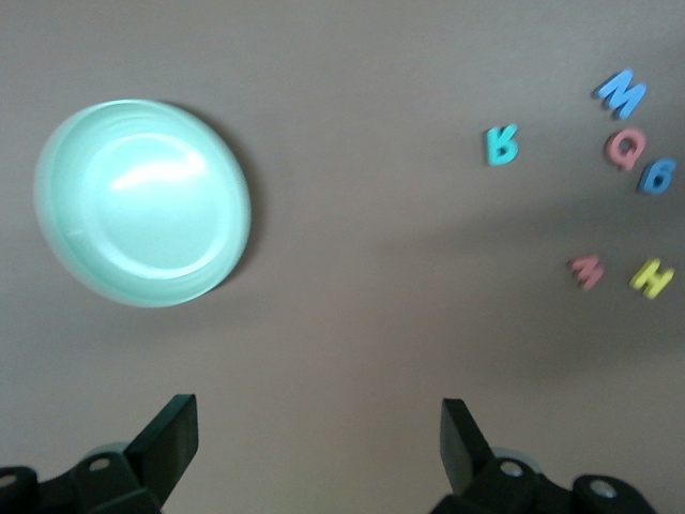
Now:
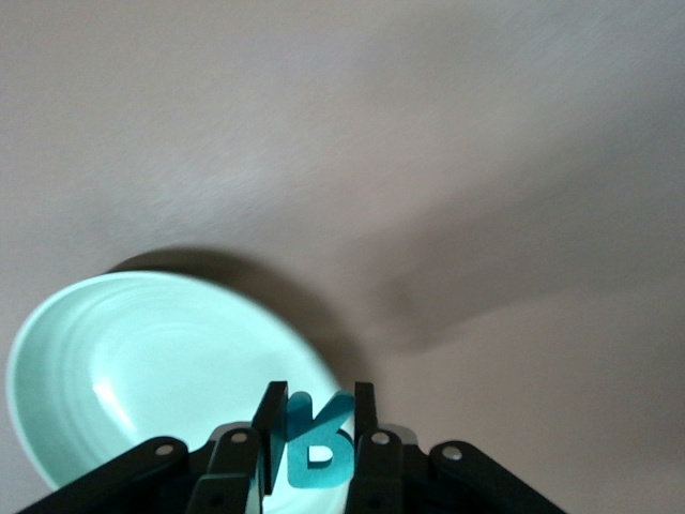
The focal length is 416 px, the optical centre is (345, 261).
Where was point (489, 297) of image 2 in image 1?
[329, 164]
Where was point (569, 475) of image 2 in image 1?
[359, 280]
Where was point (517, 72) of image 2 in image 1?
[355, 53]
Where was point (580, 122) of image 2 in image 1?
[380, 84]
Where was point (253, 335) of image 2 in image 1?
[200, 161]
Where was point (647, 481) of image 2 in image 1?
[396, 287]
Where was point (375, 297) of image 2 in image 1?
[271, 153]
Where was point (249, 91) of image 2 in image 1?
[228, 29]
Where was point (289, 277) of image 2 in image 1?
[228, 133]
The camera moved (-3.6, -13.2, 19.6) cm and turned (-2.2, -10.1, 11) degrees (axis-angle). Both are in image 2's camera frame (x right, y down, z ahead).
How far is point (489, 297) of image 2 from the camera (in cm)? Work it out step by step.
In image 1: (329, 164)
Lens distortion: small
Corrected for the turn = (329, 164) rotated by (2.2, 10.1, -11) degrees = (382, 144)
Disparity in y = 144 - 297 = -153 px
Pixels from centre = 144 - 261 = -117 px
Depth = (focal length * move down - pixels from centre * move ahead) / disparity = (416 * (-13.2) - (-117) * 19.6) / (-153) = (-5491.2 - (-2293.2)) / (-153) = -3198 / (-153) = 20.9 cm
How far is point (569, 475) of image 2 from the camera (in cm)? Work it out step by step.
In image 1: (359, 280)
Lens distortion: small
Corrected for the turn = (359, 280) rotated by (2.2, 10.1, -11) degrees = (435, 254)
Disparity in y = 254 - 475 = -221 px
Pixels from centre = 254 - 261 = -7 px
Depth = (focal length * move down - pixels from centre * move ahead) / disparity = (416 * (-13.2) - (-7) * 19.6) / (-221) = (-5491.2 - (-137.2)) / (-221) = -5354 / (-221) = 24.2 cm
